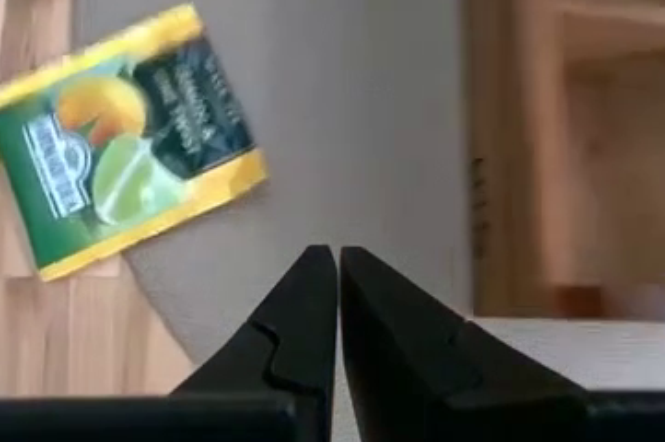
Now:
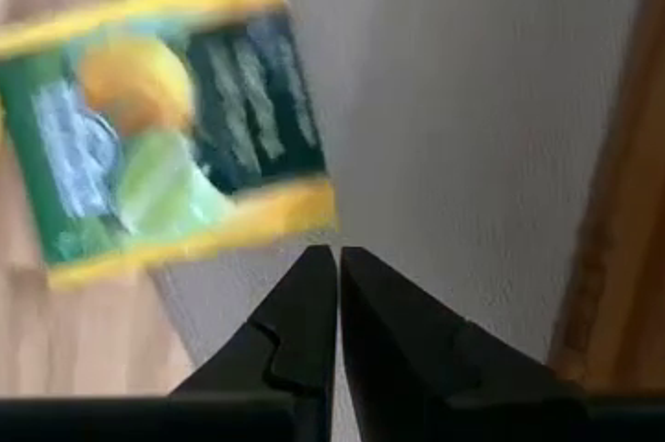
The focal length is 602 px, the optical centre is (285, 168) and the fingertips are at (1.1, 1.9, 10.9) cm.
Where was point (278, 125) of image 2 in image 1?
[212, 116]
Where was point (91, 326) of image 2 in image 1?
[80, 318]
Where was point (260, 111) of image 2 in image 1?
[197, 110]
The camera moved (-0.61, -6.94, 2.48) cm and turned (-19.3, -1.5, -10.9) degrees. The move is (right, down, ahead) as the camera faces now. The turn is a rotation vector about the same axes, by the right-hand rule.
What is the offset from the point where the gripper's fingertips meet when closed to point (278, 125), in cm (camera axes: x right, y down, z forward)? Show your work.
Same point in image 1: (212, 116)
Lens distortion: small
Corrected for the turn = (212, 116) rotated by (19.3, 1.5, 10.9) degrees = (255, -114)
Shift in y = -114 − 125 = -239 px
Pixels from centre = -114 − 168 = -282 px
Depth = (focal length × move down − pixels from centre × move ahead) ÷ shift = (602 × (-6.94) − (-282) × 2.48) ÷ (-239) = (-4177.88 − (-699.36)) ÷ (-239) = -3478.52 ÷ (-239) = 14.6 cm
Right of the camera = (x − centre x) × depth ÷ focal length = (278 − 285) × 14.6 ÷ 602 = -0.2 cm
Down from the camera = (y − centre y) × depth ÷ focal length = (125 − 168) × 14.6 ÷ 602 = -1.0 cm
From the fingertips = (right, down, depth) − fingertips = (-0.2, -1.0, 14.6) − (1.1, 1.9, 10.9) = (-1.3, -2.9, 3.7) cm
Between the fingers? no
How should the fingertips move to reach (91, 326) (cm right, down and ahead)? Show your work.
Same point in image 1: (80, 318)
Lens distortion: small
Corrected for the turn = (80, 318) rotated by (19.3, 1.5, 10.9) degrees = (96, 74)
Shift in y = 74 − 326 = -252 px
Pixels from centre = 74 − 168 = -94 px
Depth = (focal length × move down − pixels from centre × move ahead) ÷ shift = (602 × (-6.94) − (-94) × 2.48) ÷ (-252) = (-4177.88 − (-233.12)) ÷ (-252) = -3944.76 ÷ (-252) = 15.7 cm
Right of the camera = (x − centre x) × depth ÷ focal length = (91 − 285) × 15.7 ÷ 602 = -5.1 cm
Down from the camera = (y − centre y) × depth ÷ focal length = (326 − 168) × 15.7 ÷ 602 = 4.1 cm
From the fingertips = (right, down, depth) − fingertips = (-5.1, 4.1, 15.7) − (1.1, 1.9, 10.9) = (-6.2, 2.2, 4.8) cm
Between the fingers? no
